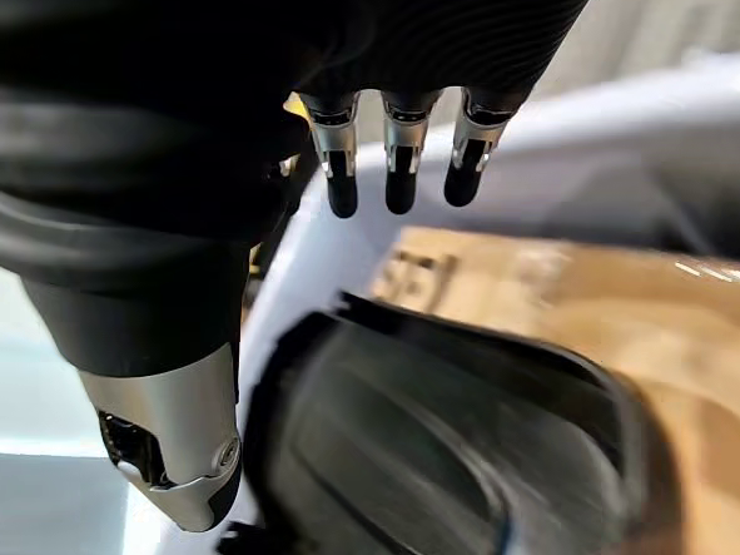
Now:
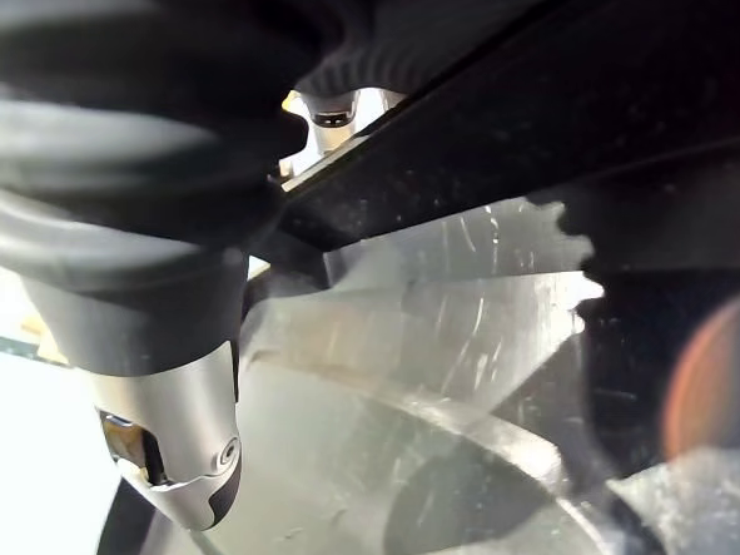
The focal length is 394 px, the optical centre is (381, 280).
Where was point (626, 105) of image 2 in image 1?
moved
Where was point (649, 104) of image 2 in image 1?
moved
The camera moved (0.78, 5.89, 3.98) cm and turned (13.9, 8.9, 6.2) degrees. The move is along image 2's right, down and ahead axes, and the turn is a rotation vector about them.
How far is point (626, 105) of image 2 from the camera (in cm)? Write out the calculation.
Same point in image 1: it moved, so can't triangulate
Depth by eye ≈ 8.8 cm
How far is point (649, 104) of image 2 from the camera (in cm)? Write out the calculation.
Same point in image 1: it moved, so can't triangulate
Depth by eye ≈ 8.7 cm
